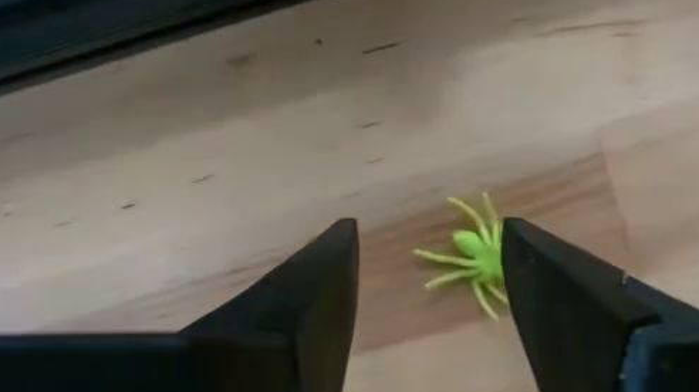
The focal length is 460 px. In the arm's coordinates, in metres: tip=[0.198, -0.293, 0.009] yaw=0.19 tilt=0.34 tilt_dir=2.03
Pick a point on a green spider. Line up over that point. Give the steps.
Green spider: pixel (478, 245)
Where the gripper would land: (438, 223)
Offset right in the image ≈ 0.011 m
Offset up in the image ≈ -0.005 m
Image right, in the arm's axes = (cos(yaw), sin(yaw)) = (cos(0.19), sin(0.19)) = (0.982, 0.189)
Image up, in the arm's axes = (-sin(yaw), cos(yaw)) = (-0.189, 0.982)
Move = offset right · image right + offset up · image up = 0.011 · (0.982, 0.189) + (-0.005) · (-0.189, 0.982) = (0.012, -0.003) m
New position = tip + move = (0.198, -0.293) + (0.012, -0.003) = (0.210, -0.296) m
Length of the move = √(0.012² + (-0.003)²) = 0.012 m
Lined up before the move (within 0.02 m)? 0.012 < 0.02, so yes
